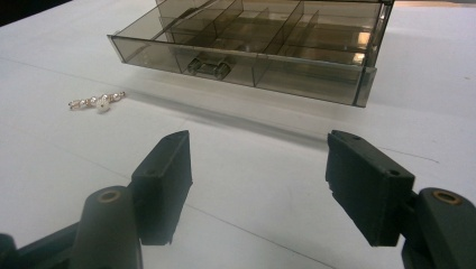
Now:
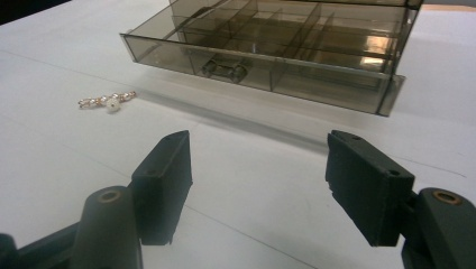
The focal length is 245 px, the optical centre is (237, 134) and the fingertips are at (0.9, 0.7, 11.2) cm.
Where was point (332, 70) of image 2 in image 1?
[311, 64]
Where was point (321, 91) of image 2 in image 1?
[303, 85]
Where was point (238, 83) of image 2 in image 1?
[222, 80]
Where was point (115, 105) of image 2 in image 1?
[105, 106]
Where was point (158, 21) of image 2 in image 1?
[146, 22]
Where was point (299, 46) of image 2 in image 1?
[282, 43]
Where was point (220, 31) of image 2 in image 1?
[206, 31]
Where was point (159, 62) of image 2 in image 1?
[148, 62]
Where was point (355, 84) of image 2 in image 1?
[334, 78]
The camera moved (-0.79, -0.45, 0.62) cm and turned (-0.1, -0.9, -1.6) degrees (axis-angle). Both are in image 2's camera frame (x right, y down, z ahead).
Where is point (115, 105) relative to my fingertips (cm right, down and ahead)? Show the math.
In image 1: (105, 106)
Lens distortion: small
Without the rotation = (105, 106) rotated by (0.1, 0.9, 1.6) degrees = (111, 102)
Parallax in x = 111 − 115 = -4 px, too small to triangulate
Depth ≈ 23.7 cm
Right of the camera = (x − centre x) × depth ÷ focal length = (115 − 237) × 23.7 ÷ 245 = -11.8 cm
Down from the camera = (y − centre y) × depth ÷ focal length = (105 − 134) × 23.7 ÷ 245 = -2.8 cm
Offset = (right, down, depth) − fingertips = (-11.8, -2.8, 23.7) − (0.9, 0.7, 11.2) = (-12.7, -3.5, 12.5) cm
Is that point where the fingertips would close? no
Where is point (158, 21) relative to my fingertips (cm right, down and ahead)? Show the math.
In image 1: (146, 22)
Lens distortion: small
Without the rotation = (146, 22) rotated by (0.1, 0.9, 1.6) degrees = (153, 20)
Parallax in x = 153 − 158 = -5 px, too small to triangulate
Depth ≈ 25.1 cm
Right of the camera = (x − centre x) × depth ÷ focal length = (158 − 237) × 25.1 ÷ 245 = -8.1 cm
Down from the camera = (y − centre y) × depth ÷ focal length = (21 − 134) × 25.1 ÷ 245 = -11.6 cm
Offset = (right, down, depth) − fingertips = (-8.1, -11.6, 25.1) − (0.9, 0.7, 11.2) = (-9.0, -12.3, 13.9) cm
Is that point where the fingertips would close? no
